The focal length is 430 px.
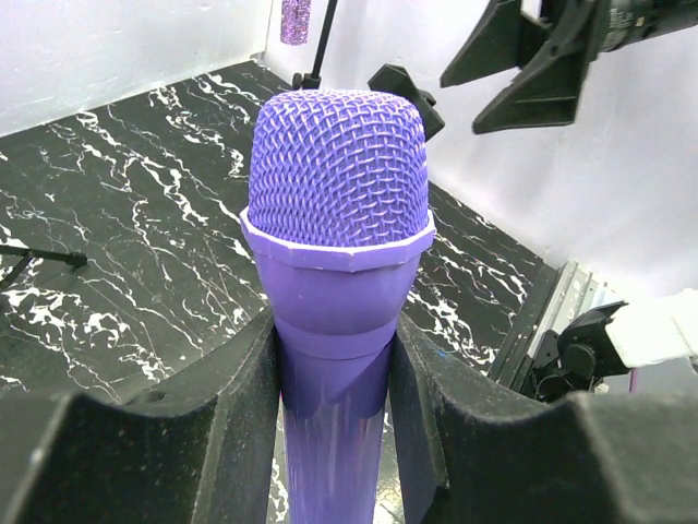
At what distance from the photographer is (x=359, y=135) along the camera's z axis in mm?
89

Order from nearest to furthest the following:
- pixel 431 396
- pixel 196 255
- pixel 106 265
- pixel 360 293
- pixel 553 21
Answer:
pixel 431 396
pixel 360 293
pixel 553 21
pixel 106 265
pixel 196 255

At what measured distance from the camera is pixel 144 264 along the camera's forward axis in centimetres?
51.8

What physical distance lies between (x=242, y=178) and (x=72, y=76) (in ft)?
0.913

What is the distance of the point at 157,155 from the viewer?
636 mm

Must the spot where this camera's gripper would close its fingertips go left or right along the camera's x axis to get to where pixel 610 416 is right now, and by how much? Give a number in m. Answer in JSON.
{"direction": "right", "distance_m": 0.023}

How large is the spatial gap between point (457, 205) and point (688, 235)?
347 millimetres

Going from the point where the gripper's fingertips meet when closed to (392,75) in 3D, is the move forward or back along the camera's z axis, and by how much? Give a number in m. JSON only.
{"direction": "forward", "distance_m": 0.218}

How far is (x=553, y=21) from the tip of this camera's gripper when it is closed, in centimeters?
35.4

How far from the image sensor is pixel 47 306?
1.486 feet

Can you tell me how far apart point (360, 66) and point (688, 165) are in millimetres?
537

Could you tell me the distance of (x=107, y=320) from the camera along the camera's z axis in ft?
1.518

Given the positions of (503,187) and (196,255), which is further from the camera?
(503,187)

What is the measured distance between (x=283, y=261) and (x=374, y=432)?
0.072 metres

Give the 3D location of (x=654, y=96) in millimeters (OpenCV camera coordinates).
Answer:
(419, -225, 563)

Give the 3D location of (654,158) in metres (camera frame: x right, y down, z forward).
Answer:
(0.448, -0.152, 0.602)

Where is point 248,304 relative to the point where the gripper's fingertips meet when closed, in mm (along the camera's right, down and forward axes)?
(-112, 29, 377)

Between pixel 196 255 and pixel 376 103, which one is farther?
pixel 196 255

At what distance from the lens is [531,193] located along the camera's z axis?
2.394ft

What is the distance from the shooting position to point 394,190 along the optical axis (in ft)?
0.302

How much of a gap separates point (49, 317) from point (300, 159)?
0.471 meters

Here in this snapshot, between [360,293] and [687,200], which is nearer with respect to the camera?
[360,293]

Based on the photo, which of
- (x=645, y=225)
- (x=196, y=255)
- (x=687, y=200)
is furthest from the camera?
(x=645, y=225)

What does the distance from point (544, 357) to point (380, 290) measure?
584mm

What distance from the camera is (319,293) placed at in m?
0.098

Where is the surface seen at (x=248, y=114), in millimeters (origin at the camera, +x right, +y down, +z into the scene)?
(-166, -271, 763)

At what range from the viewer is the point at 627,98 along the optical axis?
581mm
